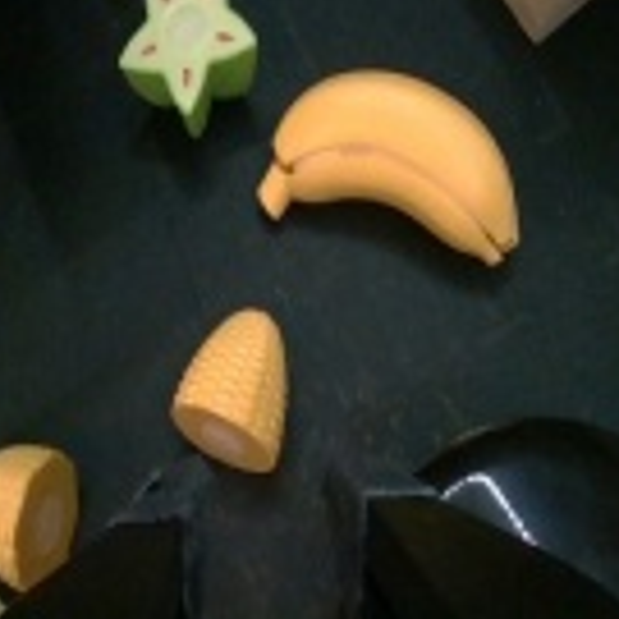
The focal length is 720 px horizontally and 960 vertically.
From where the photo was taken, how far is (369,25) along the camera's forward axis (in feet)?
1.00

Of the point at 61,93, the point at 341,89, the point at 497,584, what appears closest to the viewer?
the point at 497,584

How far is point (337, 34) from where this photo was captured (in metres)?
0.30

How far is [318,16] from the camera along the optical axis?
306mm

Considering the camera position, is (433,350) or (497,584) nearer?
(497,584)

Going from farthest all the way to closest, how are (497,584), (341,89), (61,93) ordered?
(61,93) > (341,89) > (497,584)

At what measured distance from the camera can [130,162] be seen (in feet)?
0.97

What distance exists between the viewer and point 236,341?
245mm

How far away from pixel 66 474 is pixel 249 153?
4.67 inches

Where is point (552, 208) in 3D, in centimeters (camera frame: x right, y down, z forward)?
(8.9, -2.7, 28.1)

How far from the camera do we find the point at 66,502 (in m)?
0.25

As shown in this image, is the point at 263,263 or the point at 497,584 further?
the point at 263,263

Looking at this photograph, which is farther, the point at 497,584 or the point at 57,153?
the point at 57,153

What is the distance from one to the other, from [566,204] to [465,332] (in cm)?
5.3

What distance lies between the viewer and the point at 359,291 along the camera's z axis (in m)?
0.28

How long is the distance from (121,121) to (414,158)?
0.403 feet

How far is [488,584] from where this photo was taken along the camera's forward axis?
8.9 centimetres

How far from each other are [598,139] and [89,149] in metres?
0.20

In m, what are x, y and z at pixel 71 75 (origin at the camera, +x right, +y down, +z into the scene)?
(-0.102, -0.075, 0.307)

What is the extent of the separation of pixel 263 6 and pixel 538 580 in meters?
0.25

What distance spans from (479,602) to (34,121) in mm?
271

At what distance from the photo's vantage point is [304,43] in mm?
303

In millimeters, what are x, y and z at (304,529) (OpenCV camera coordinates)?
(-2, 59, 255)
